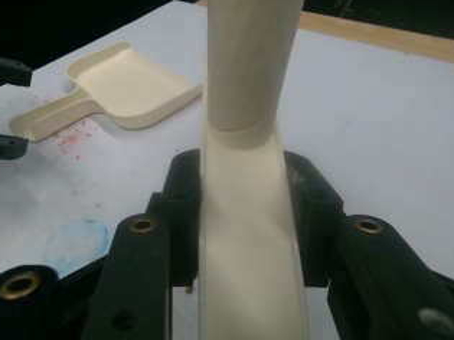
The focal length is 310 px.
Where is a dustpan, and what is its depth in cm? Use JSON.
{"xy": [128, 90], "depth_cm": 37.0}
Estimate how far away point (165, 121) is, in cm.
32.3
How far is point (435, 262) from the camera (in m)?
0.194
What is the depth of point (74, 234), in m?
0.240
